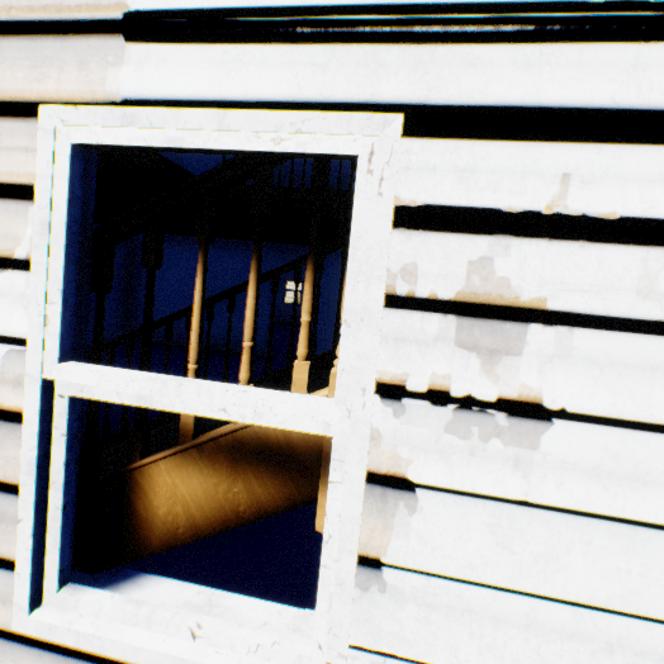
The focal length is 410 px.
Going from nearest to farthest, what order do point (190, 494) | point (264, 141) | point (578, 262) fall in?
1. point (578, 262)
2. point (264, 141)
3. point (190, 494)

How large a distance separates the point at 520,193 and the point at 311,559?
10.4 ft

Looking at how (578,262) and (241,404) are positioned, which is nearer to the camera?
(578,262)

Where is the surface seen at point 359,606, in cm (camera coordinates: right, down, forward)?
(7, 73, 113)

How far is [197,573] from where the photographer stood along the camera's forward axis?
118 inches

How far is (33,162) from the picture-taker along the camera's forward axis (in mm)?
1168

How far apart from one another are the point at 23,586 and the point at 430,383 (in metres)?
1.39

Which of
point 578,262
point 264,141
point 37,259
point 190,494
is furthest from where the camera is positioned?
point 190,494

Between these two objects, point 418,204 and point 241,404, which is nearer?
point 418,204

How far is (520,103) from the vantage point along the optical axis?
3.10 feet

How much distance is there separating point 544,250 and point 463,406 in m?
0.43

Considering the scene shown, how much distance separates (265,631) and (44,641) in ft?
2.28

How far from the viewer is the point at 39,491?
127cm

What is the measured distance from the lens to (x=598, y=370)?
0.97 meters

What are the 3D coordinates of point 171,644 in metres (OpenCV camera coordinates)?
(-0.48, 0.92, 1.25)

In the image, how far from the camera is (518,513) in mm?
1036

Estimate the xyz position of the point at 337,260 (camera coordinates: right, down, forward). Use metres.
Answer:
(0.16, -1.99, 11.03)

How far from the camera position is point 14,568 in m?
1.31

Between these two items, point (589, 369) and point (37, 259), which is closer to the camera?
point (589, 369)

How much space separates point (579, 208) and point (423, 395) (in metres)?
0.58

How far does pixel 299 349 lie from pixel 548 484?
77 centimetres

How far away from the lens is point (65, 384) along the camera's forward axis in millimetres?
1262

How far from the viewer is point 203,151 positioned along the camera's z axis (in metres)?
1.10
